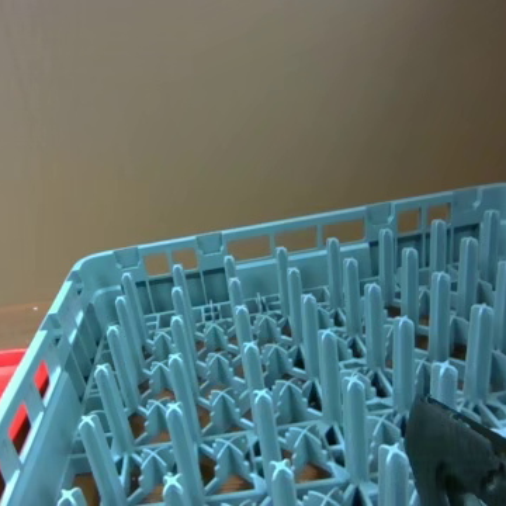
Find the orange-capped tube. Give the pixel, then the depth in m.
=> I don't see any orange-capped tube in this image.
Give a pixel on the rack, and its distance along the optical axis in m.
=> (307, 364), 0.383m
